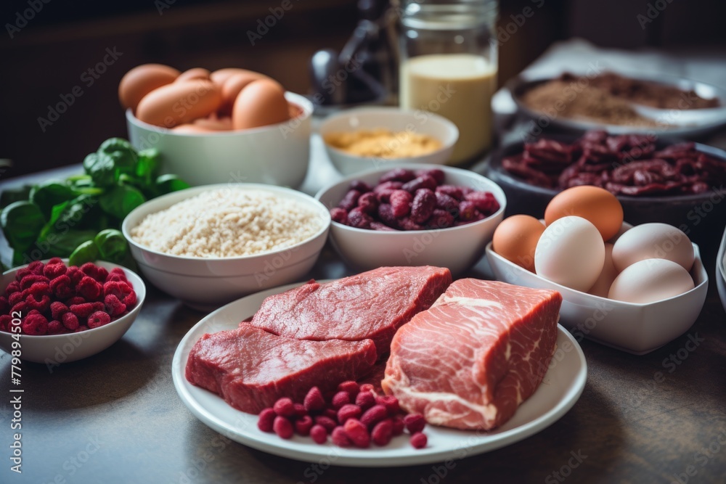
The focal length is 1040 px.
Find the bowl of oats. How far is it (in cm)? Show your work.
Pixel: (226, 241)
Endpoints: (131, 249), (327, 231)
Span in the image = √((327 - 131)² + (249 - 231)²) = 197 px
True span ≈ 15.6 cm
Depth = focal length · true span / span in the image = 1040 · 15.6 / 197 = 82.4 cm
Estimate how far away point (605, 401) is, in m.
0.725
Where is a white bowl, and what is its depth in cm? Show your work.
Pixel: (617, 313)
Endpoints: (497, 279), (693, 322)
Span in the image = √((693 - 497)² + (322 - 279)²) = 201 px
True span ≈ 14.5 cm
Depth = focal length · true span / span in the image = 1040 · 14.5 / 201 = 75.0 cm
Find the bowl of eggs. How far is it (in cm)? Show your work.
Pixel: (604, 268)
Endpoints: (499, 225), (700, 310)
Span in the image = √((700 - 499)² + (310 - 225)²) = 218 px
True span ≈ 16.2 cm
Depth = focal length · true span / span in the image = 1040 · 16.2 / 218 = 77.3 cm
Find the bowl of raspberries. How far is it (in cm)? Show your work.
Pixel: (413, 217)
Endpoints: (332, 218), (503, 214)
Span in the image = √((503 - 332)² + (218 - 214)²) = 171 px
True span ≈ 14.1 cm
Depth = focal length · true span / span in the image = 1040 · 14.1 / 171 = 85.8 cm
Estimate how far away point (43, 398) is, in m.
0.735
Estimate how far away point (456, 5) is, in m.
1.089
